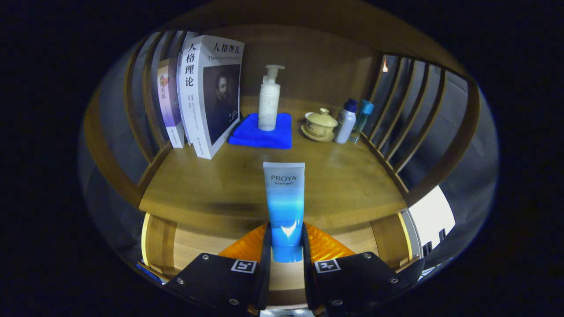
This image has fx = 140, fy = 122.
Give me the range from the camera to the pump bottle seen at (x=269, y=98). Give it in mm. 269 mm.
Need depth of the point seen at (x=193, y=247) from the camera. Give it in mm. 204 mm.
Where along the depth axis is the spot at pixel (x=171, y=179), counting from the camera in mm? 203 mm.
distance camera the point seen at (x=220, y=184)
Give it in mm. 219 mm.
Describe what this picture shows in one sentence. A gripper holds a blue and white PROYA tube in front of a wooden shelf with books, a white pump bottle on a blue cloth, a lidded cup on a saucer, and a couple of small bottles.
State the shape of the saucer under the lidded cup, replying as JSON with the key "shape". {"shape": "round"}
